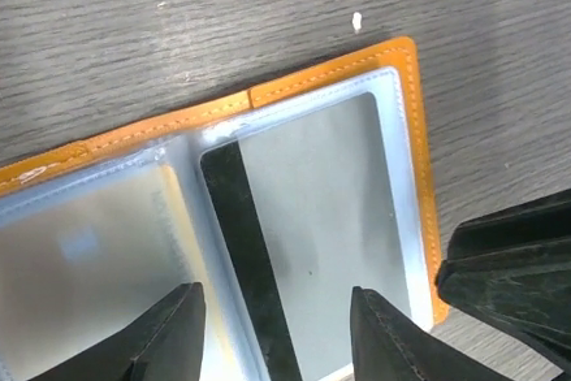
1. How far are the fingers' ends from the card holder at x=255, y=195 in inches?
1.3 inches
